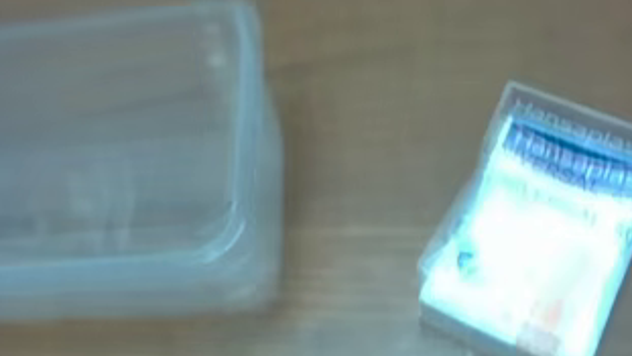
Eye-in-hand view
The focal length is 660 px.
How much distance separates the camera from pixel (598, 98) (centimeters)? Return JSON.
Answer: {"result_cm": 36.6}
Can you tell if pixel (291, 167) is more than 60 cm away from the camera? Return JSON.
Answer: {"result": false}
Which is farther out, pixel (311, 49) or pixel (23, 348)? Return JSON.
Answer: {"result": "pixel (311, 49)"}
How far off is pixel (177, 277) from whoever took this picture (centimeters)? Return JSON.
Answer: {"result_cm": 28.0}
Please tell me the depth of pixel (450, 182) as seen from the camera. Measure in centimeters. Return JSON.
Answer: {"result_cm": 36.1}
